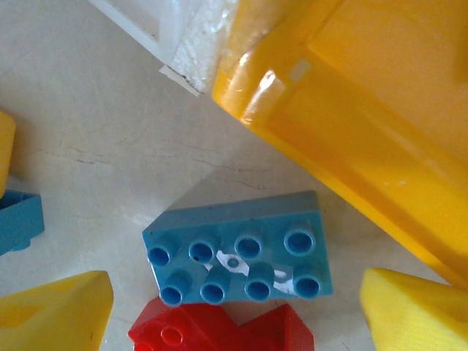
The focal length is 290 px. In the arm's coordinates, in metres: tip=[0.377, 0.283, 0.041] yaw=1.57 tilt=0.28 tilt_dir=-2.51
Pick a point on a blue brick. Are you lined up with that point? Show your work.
Blue brick: at (238, 256)
Where the gripper would land: (237, 274)
Offset right in the image: about 0.000 m
Offset up in the image: about 0.006 m
Image right, in the arm's axes = (cos(yaw), sin(yaw)) = (cos(1.57), sin(1.57)) = (0.001, 1.000)
Image up, in the arm's axes = (-sin(yaw), cos(yaw)) = (-1.000, 0.001)
Move = offset right * image right + offset up * image up = 0.000 * (0.001, 1.000) + 0.006 * (-1.000, 0.001) = (-0.006, 0.000) m
Target = tip + move = (0.377, 0.283) + (-0.006, 0.000) = (0.371, 0.283) m
Length of the move = sqrt((-0.006)^2 + 0.000^2) = 0.006 m
Lined up (within 0.02 m)? 0.006 < 0.02, so yes
